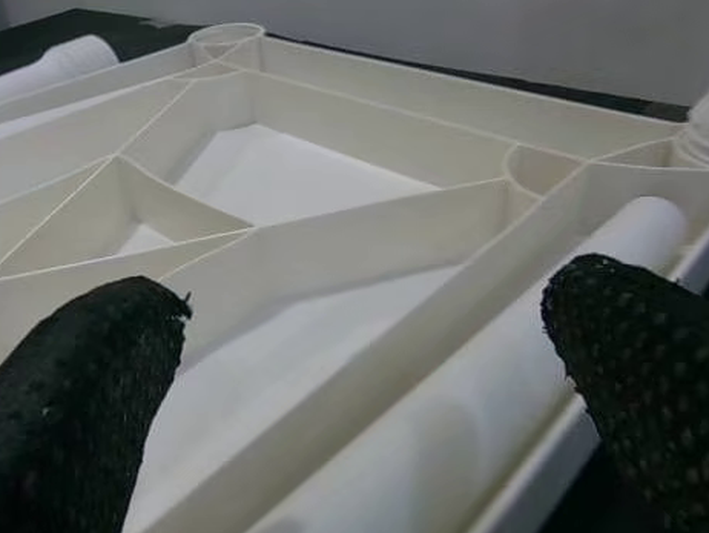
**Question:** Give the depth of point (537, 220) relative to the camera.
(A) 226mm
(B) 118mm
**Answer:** A

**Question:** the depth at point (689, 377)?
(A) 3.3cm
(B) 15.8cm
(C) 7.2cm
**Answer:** C

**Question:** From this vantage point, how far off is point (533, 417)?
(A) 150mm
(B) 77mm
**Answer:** A

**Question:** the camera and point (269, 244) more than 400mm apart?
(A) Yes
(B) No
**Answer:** B

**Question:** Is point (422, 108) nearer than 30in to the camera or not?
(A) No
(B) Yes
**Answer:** B

